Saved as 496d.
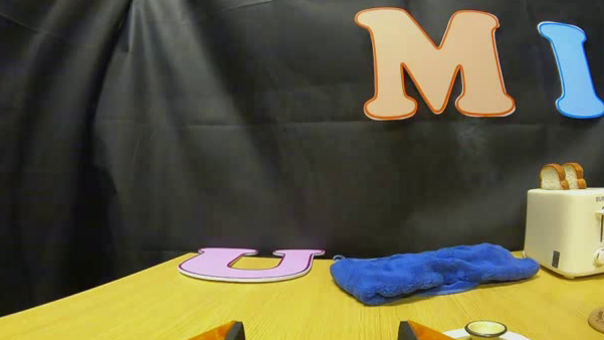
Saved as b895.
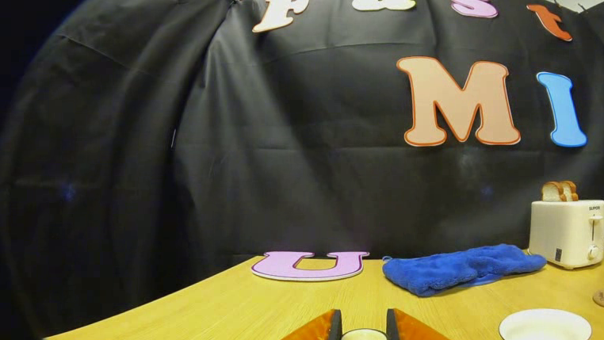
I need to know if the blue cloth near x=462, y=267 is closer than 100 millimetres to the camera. no
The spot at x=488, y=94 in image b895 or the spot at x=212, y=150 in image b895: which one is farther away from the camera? the spot at x=212, y=150 in image b895
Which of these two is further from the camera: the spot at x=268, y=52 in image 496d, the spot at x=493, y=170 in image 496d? the spot at x=268, y=52 in image 496d
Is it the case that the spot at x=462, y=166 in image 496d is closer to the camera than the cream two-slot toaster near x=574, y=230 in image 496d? no
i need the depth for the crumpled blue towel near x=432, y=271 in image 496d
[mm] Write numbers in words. four hundred forty millimetres
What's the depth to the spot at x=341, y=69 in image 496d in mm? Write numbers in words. seven hundred forty millimetres
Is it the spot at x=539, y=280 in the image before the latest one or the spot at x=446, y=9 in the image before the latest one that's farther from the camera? the spot at x=446, y=9 in the image before the latest one
